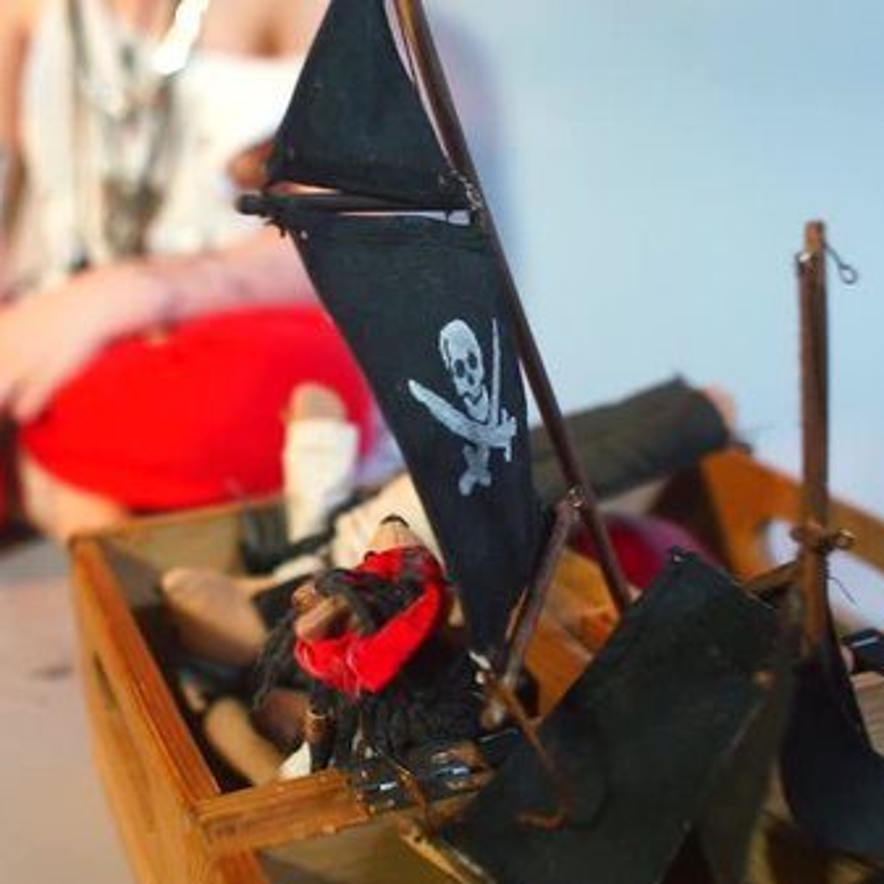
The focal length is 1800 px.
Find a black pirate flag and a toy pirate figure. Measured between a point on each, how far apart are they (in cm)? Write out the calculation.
Black pirate flag: at (442, 386), depth ≈ 55.1 cm
Toy pirate figure: at (381, 654), depth ≈ 57.1 cm
Difference across the image ≈ 8.6 cm
Depth difference = 57.1 − 55.1 = 2.0 cm
Distance = √(difference across the image² + depth difference²) = √(8.6² + 2.0²) = 8.8 cm
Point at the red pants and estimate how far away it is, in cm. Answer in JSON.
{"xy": [77, 439], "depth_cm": 95.6}
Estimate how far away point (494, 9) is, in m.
0.986
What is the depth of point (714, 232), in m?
1.002
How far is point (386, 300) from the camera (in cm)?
55.0
